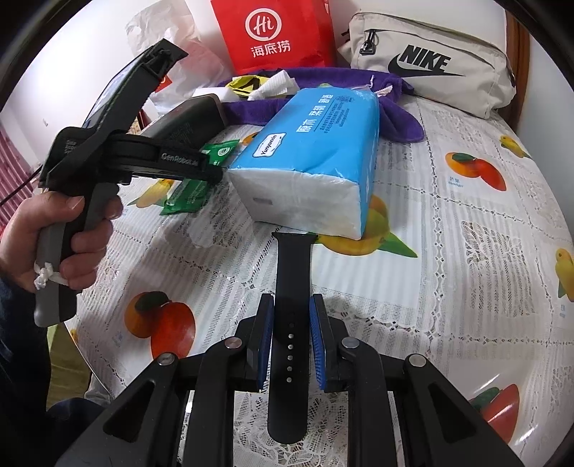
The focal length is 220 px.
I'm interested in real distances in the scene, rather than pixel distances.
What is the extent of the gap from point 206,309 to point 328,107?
0.183 metres

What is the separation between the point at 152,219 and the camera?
0.688 feet

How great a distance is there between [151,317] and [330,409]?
0.146m

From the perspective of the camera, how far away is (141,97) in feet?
0.312

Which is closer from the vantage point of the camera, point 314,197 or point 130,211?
point 314,197

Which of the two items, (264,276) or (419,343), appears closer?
(419,343)

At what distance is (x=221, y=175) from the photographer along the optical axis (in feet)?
0.720

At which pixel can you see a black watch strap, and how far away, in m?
[291, 287], 0.130 m

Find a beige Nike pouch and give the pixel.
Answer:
(430, 64)

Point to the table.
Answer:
(502, 323)

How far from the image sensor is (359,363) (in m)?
0.065

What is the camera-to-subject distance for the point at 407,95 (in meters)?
0.292

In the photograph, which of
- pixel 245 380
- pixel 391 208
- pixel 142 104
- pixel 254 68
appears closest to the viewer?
pixel 245 380

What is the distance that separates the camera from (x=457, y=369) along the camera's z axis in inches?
3.45

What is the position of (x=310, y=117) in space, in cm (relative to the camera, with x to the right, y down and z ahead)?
(1.4, -9.7, 14.8)

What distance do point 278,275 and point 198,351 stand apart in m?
0.075

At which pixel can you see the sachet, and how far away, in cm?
[189,187], 22.3 cm

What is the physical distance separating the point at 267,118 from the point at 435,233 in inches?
9.79

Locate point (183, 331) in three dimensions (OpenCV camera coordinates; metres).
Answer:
(-0.077, 0.061, 0.135)

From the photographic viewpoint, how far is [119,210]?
12.8cm

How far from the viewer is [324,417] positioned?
92mm
